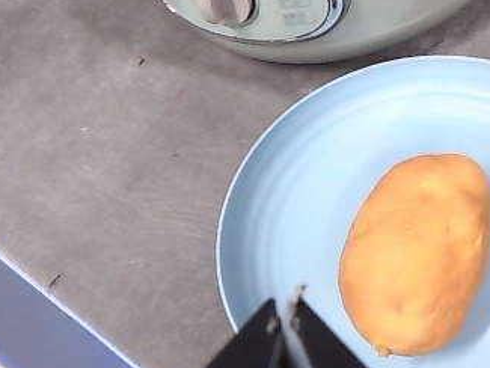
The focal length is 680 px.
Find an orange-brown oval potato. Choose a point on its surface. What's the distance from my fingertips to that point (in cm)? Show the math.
Where the fingertips would meet: at (284, 316), depth ≈ 13.4 cm
Orange-brown oval potato: at (418, 240), depth ≈ 28.0 cm
Ahead = object depth − fingertip depth = 28.0 − 13.4 = 14.6 cm
Right of the fingertips ≈ 5.5 cm
Down from the fingertips ≈ -0.3 cm
Straight-line distance = √(ahead² + right² + down²) = √(14.6² + 5.5² + (-0.3)²) = 15.6 cm
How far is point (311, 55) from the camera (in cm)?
39.2
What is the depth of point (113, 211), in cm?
40.5
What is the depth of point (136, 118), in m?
0.438
